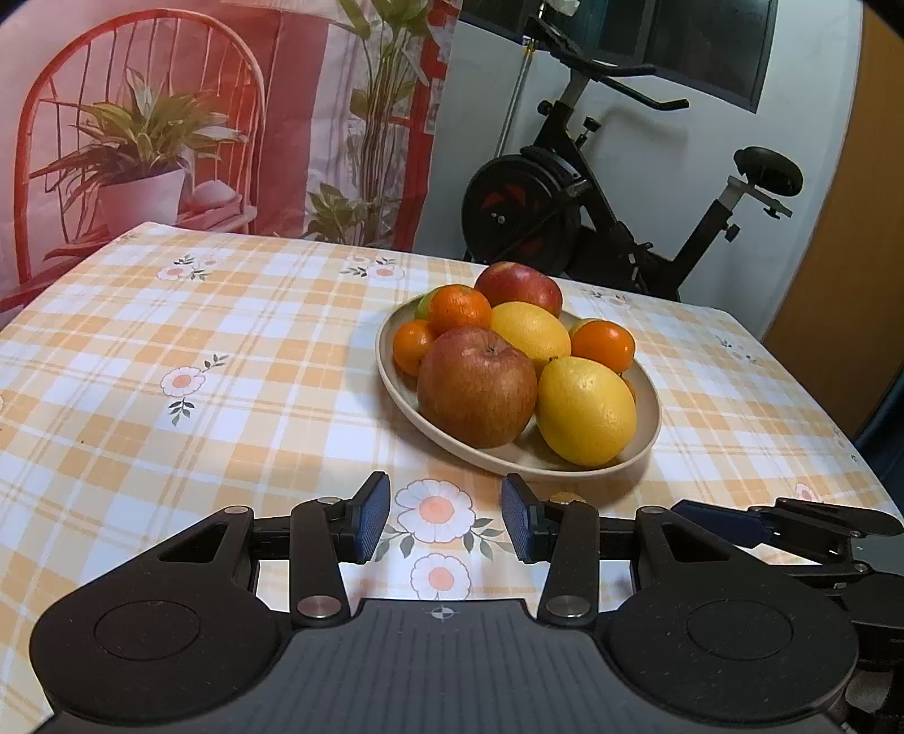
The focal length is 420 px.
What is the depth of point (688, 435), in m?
0.285
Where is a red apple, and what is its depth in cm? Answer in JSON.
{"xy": [475, 383], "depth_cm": 20.6}
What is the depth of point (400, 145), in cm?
84.6
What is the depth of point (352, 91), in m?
0.659
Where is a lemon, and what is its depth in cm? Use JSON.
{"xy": [585, 406], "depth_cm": 21.0}
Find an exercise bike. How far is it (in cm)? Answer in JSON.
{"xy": [522, 205], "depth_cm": 129.0}
